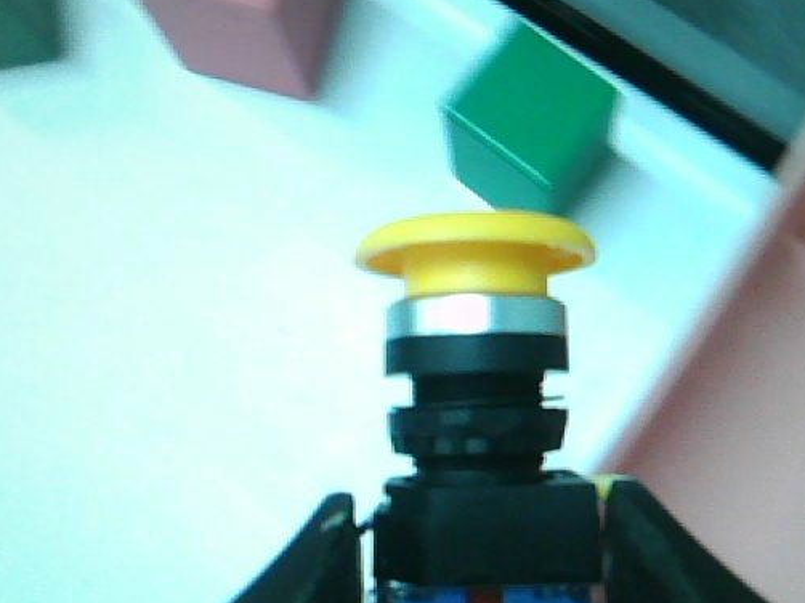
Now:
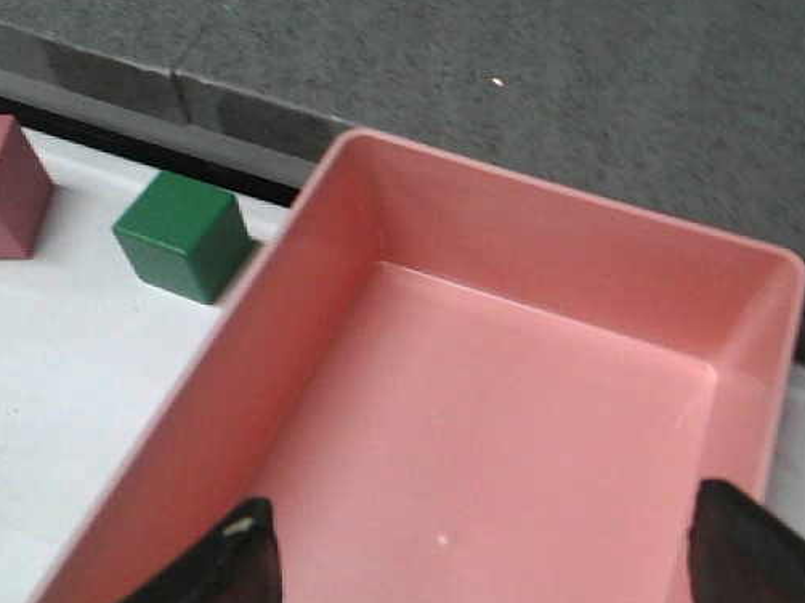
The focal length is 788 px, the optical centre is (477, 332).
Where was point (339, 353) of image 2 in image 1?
[699, 361]
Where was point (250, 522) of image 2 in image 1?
on the gripper
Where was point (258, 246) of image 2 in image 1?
[618, 163]
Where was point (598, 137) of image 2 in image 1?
out of view
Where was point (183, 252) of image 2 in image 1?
[541, 178]
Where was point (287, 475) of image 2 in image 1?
hidden
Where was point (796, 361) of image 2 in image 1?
out of view
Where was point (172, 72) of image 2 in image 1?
out of view
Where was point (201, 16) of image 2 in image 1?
out of view
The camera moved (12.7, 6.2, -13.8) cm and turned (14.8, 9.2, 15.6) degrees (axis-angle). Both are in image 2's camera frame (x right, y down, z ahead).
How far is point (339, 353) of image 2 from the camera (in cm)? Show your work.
Same point in image 1: (699, 361)
Lens distortion: small
Corrected for the turn = (699, 361) rotated by (-14.8, -9.2, -15.6) degrees = (601, 520)
Shift in x = 601 − 339 = 262 px
Pixels from centre = 601 − 477 = 124 px
Depth = (focal length × move right − pixels from centre × move ahead) / shift = (788 × 12.7 − 124 × (-13.8)) / 262 = (10007.6 − (-1711.2)) / 262 = 11718.8 / 262 = 44.7 cm
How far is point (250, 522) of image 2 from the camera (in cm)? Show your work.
Same point in image 1: it moves with the camera, so can't triangulate
Depth by eye ≈ 10.1 cm
